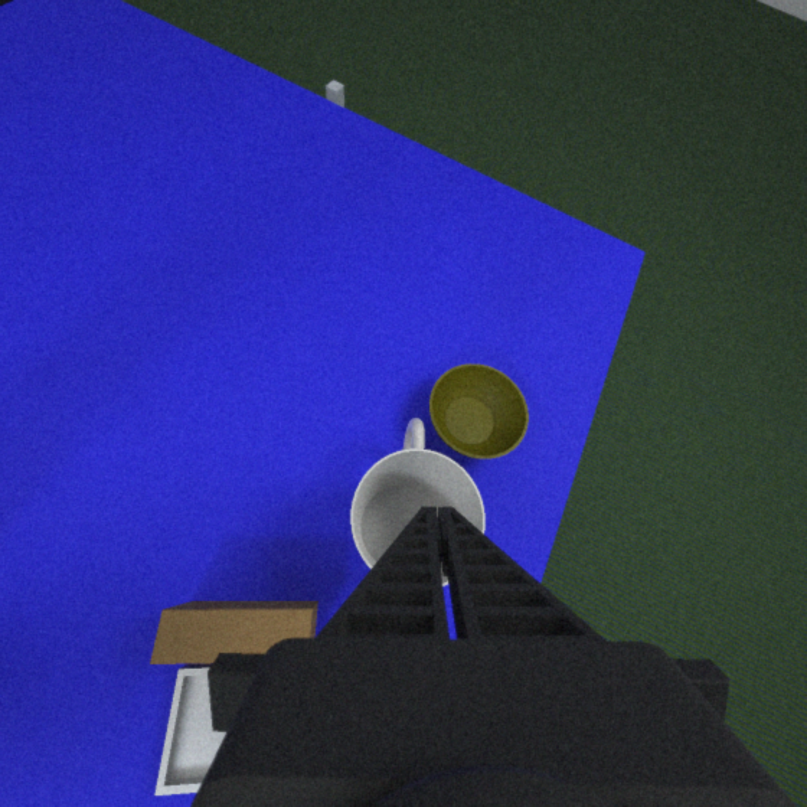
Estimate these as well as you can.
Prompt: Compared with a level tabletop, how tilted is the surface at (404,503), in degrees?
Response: 0

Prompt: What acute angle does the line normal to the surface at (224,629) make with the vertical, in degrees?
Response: 0

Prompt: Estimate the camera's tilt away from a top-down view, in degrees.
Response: 24

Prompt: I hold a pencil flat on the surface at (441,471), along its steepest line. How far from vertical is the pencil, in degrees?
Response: 4

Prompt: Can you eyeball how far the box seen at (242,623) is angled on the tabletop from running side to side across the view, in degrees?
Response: 1

